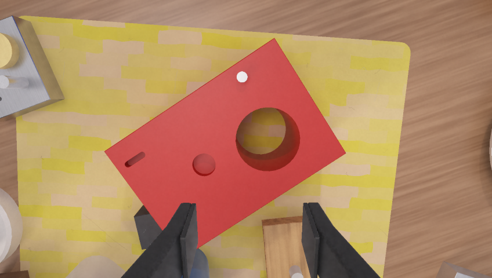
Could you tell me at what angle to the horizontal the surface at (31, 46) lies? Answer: 90 deg
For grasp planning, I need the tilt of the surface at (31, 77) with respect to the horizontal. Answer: 0 deg
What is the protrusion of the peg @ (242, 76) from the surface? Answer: 0.6 cm
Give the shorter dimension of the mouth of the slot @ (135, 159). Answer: 0.5 cm
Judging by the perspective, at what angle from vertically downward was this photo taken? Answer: 8 deg
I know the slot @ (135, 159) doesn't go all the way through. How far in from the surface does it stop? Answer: 0.7 cm
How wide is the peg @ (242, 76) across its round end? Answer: 0.8 cm
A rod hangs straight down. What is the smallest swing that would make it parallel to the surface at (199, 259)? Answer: 7 deg
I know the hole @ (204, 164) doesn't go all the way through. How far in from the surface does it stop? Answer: 0.8 cm
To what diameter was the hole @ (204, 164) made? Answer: 1.8 cm
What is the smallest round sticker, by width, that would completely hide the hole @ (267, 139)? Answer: 4.9 cm
